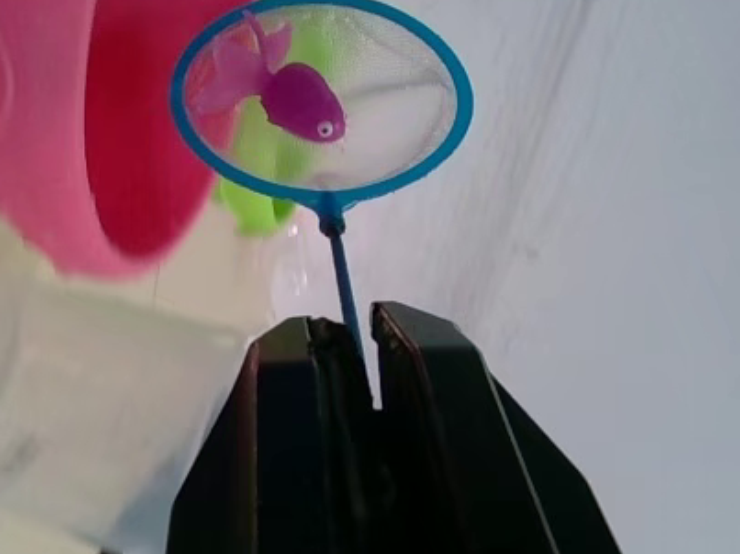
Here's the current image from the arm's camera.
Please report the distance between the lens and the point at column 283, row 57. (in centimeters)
Close to 17.4 centimeters.
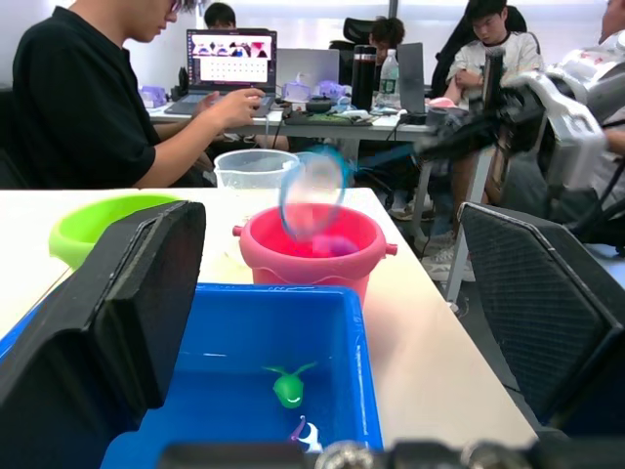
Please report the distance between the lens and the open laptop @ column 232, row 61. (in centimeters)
Close to 144.6 centimeters.
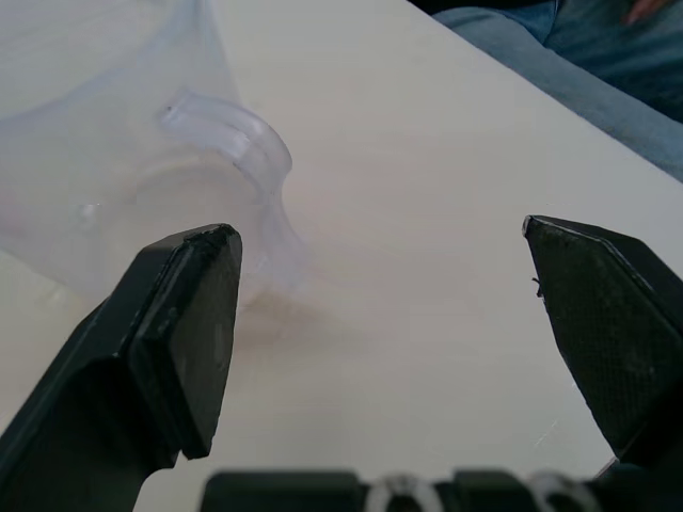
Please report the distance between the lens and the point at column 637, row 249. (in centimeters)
Close to 7.1 centimeters.
